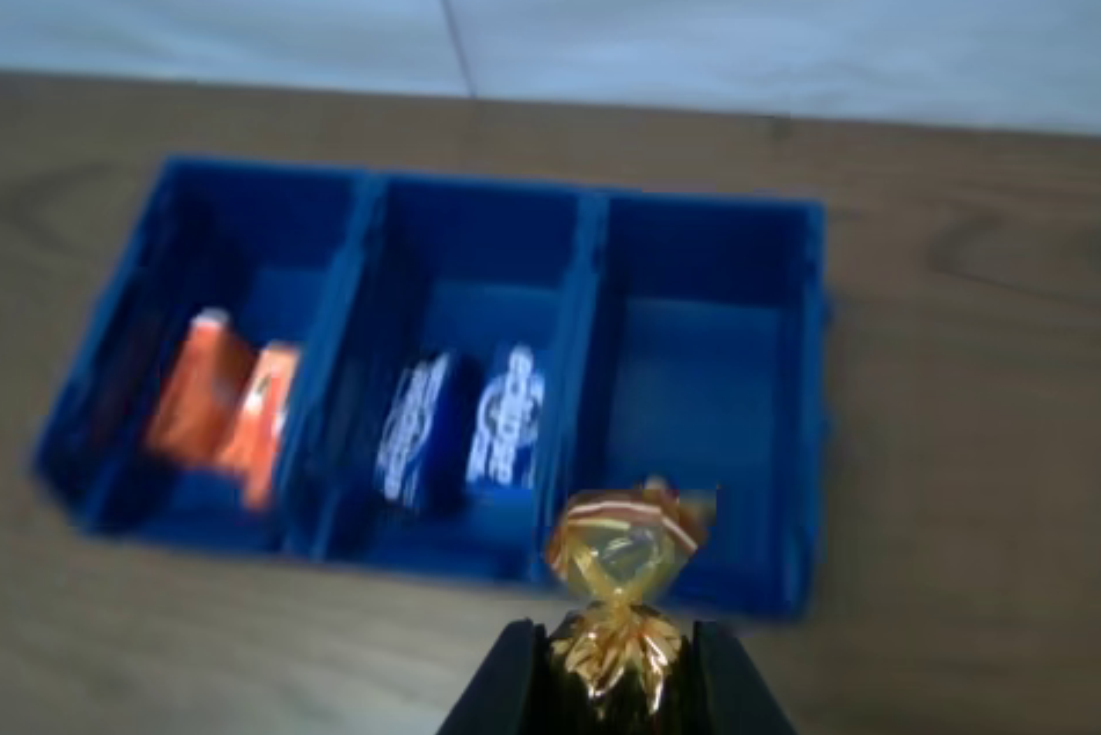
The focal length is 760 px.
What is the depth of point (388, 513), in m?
0.33
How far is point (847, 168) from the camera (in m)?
0.43
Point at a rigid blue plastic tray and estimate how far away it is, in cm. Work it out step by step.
Location: (376, 267)
Opposite edges: (77, 357), (822, 410)
Apparent size = √((822 - 77)² + (410 - 357)²) = 747 px
Physical size ≈ 29.2 cm
Depth = focal length · physical size / apparent size = 760 · 29.2 / 747 = 29.7 cm
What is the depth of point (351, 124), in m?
0.45
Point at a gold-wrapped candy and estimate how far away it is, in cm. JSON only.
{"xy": [629, 534], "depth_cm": 9.5}
